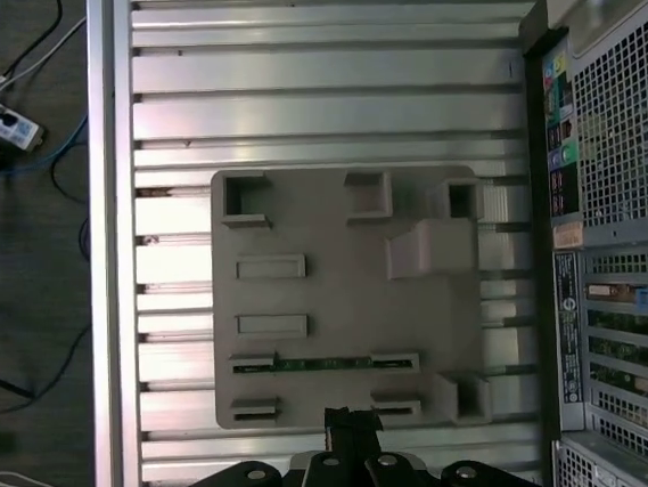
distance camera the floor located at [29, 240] around 1183 mm
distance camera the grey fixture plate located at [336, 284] around 363 mm
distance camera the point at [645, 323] around 284 mm
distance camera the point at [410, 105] around 383 mm
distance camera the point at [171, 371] around 363 mm
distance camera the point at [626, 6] around 274 mm
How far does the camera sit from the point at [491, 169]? around 381 mm
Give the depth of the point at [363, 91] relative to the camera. around 386 mm
